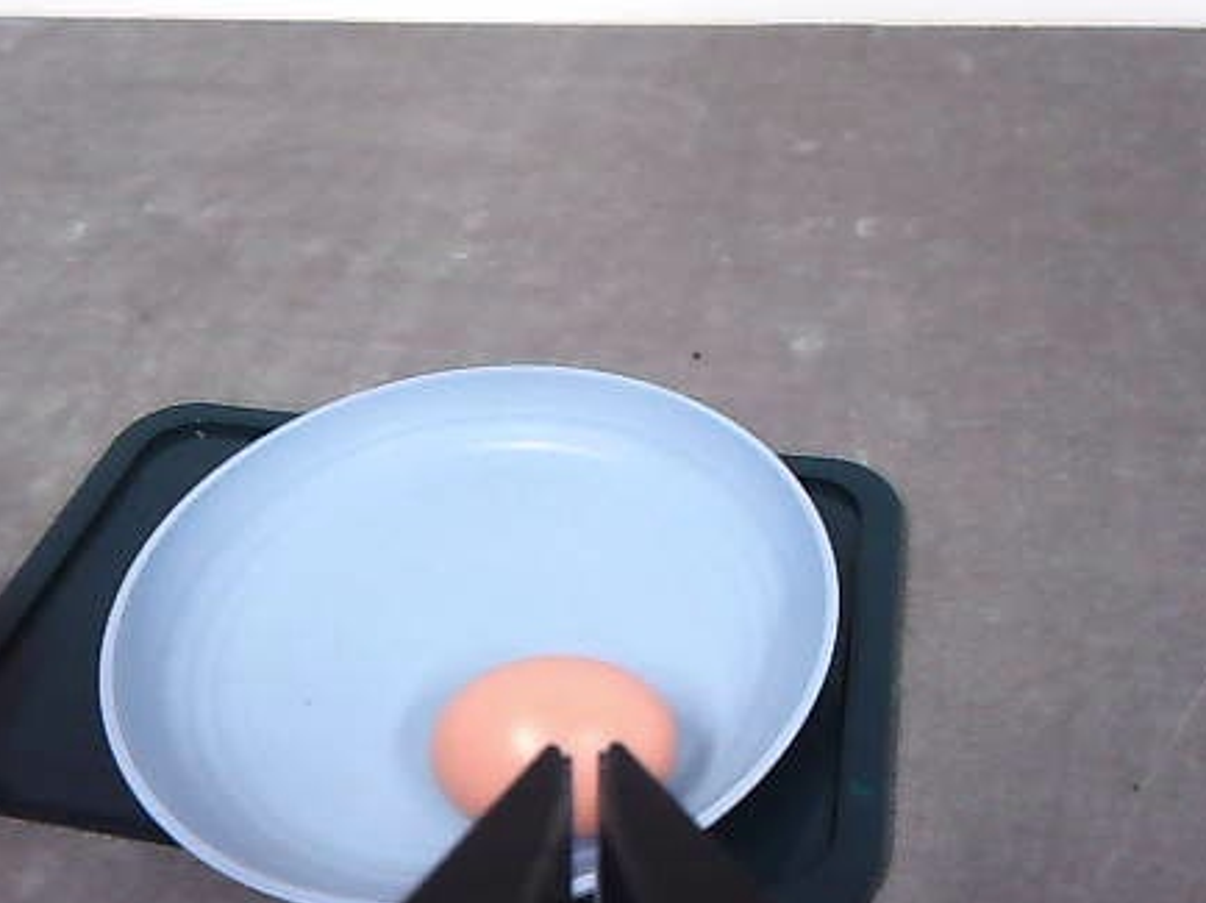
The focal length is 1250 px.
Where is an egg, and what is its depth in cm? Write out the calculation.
Location: (576, 704)
Endpoints: (440, 717), (674, 764)
Span in pixels = sqrt((674 - 440)^2 + (764 - 717)^2) = 239 px
Real span ≈ 5.7 cm
Depth = focal length * real span / span in pixels = 1250 * 5.7 / 239 = 29.8 cm
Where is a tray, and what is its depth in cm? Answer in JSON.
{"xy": [4, 734], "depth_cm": 35.4}
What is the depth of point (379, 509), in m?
0.399
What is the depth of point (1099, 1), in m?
0.638
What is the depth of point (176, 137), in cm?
63.0
